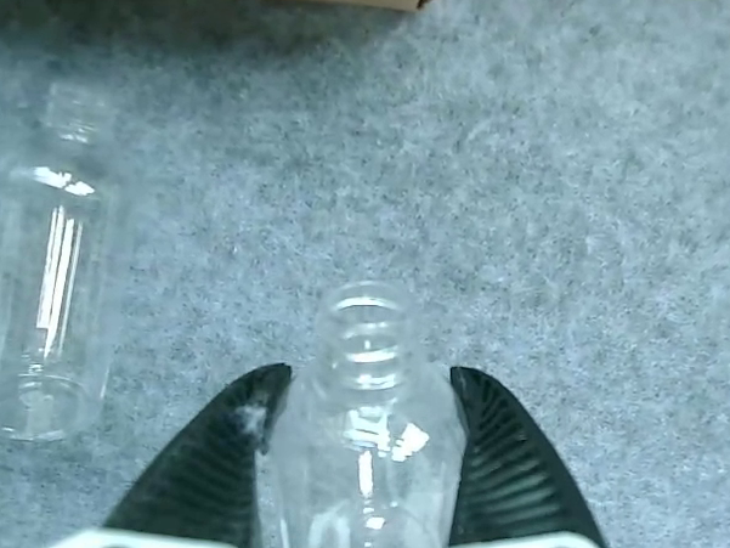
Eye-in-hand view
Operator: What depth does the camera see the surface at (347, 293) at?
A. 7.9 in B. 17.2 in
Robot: A
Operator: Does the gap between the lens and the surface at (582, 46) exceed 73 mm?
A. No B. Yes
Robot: B
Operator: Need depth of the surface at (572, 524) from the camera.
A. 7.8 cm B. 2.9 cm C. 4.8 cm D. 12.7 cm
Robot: A
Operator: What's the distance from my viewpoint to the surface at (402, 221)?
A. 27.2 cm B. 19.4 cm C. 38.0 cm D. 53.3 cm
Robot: B
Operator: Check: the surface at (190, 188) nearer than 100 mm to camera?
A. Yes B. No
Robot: B
